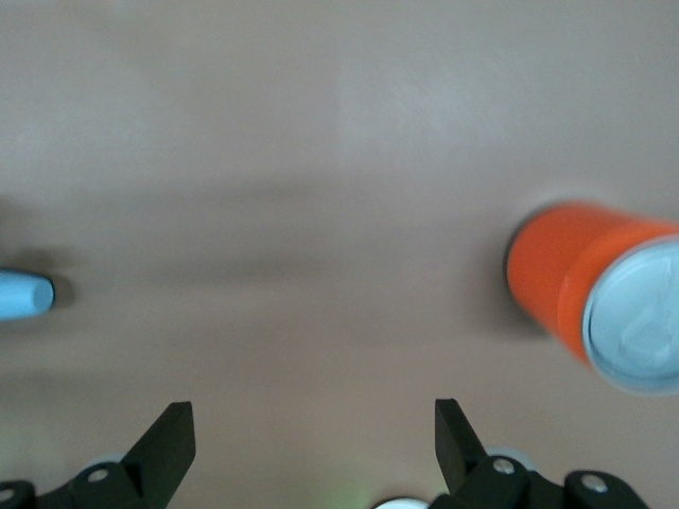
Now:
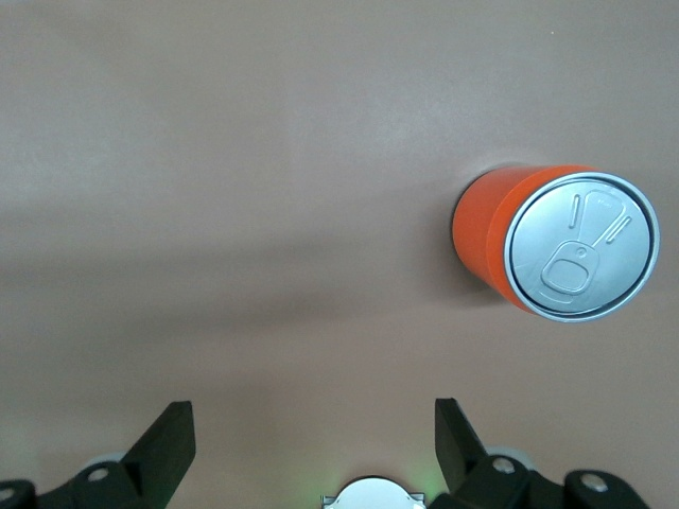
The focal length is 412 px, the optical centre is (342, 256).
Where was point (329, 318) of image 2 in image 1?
[369, 346]
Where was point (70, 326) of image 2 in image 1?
[97, 342]
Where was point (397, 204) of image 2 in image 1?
[449, 233]
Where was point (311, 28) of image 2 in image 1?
[370, 40]
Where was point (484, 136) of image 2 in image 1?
[548, 166]
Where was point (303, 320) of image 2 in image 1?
[342, 347]
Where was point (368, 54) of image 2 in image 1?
[431, 73]
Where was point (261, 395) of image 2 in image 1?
[294, 417]
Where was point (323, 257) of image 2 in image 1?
[367, 284]
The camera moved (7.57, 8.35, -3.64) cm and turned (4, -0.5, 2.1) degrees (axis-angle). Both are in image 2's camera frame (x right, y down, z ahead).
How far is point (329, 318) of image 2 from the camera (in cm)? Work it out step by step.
Same point in image 1: (369, 346)
Lens distortion: small
Without the rotation = (369, 346) rotated by (-4, 0.5, -2.1) degrees = (377, 376)
Parallax in y = 376 - 318 = 58 px
Pixels from centre = 376 - 256 = 120 px
Depth = (focal length * move down - pixels from centre * move ahead) / parallax = (412 * 8.35 - 120 * (-3.64)) / 58 = (3440.2 - (-436.8)) / 58 = 3877 / 58 = 66.8 cm
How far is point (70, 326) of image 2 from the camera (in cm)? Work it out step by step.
Same point in image 1: (97, 342)
Lens distortion: small
Without the rotation = (97, 342) rotated by (-4, 0.5, -2.1) degrees = (101, 381)
Parallax in y = 381 - 326 = 55 px
Pixels from centre = 381 - 256 = 125 px
Depth = (focal length * move down - pixels from centre * move ahead) / parallax = (412 * 8.35 - 125 * (-3.64)) / 55 = (3440.2 - (-455)) / 55 = 3895.2 / 55 = 70.8 cm
